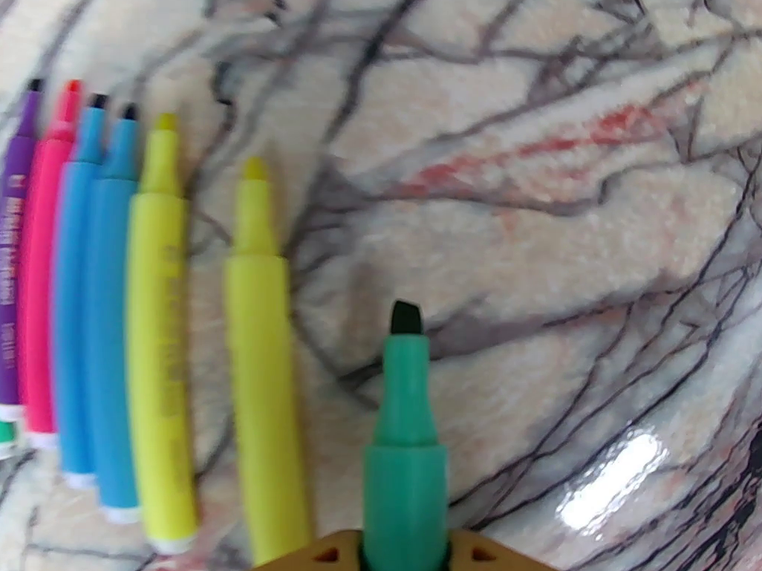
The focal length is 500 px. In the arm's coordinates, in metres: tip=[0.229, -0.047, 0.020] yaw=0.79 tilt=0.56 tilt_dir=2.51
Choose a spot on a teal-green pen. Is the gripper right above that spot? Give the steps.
Teal-green pen: at (404, 417)
Where the gripper would land: (418, 515)
Gap right in the image ~ -0.002 m
Gap up in the image ~ 0.023 m
Image right, in the arm's axes = (cos(yaw), sin(yaw)) = (cos(0.79), sin(0.79)) = (0.704, 0.710)
Image up, in the arm's axes = (-sin(yaw), cos(yaw)) = (-0.710, 0.704)
Move = gap right * image right + gap up * image up = -0.002 * (0.704, 0.710) + 0.023 * (-0.710, 0.704) = (-0.018, 0.015) m
Goal = tip + move = (0.229, -0.047) + (-0.018, 0.015) = (0.211, -0.032) m
Distance to move = sqrt((-0.018)**2 + 0.015**2) = 0.023 m
Lined up (within 0.02 m)? 0.023 >= 0.02, so no
